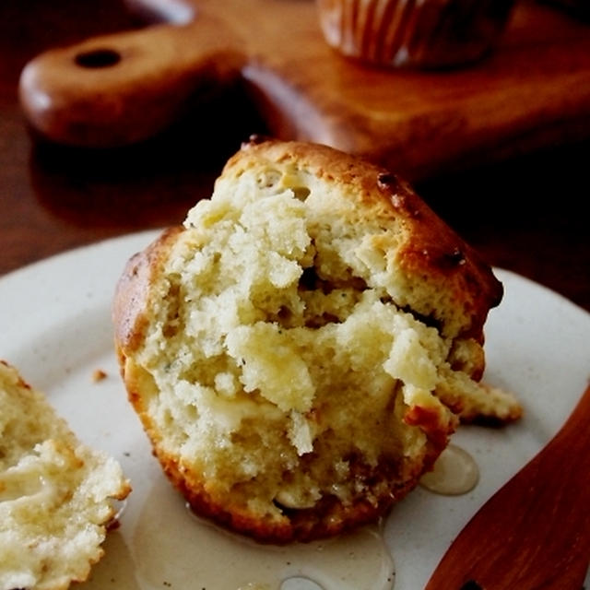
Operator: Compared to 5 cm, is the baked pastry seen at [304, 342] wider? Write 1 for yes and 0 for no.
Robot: 1
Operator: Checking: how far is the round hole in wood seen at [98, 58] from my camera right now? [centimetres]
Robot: approximately 39.3 cm
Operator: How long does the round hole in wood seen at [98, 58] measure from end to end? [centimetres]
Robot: approximately 1.3 cm
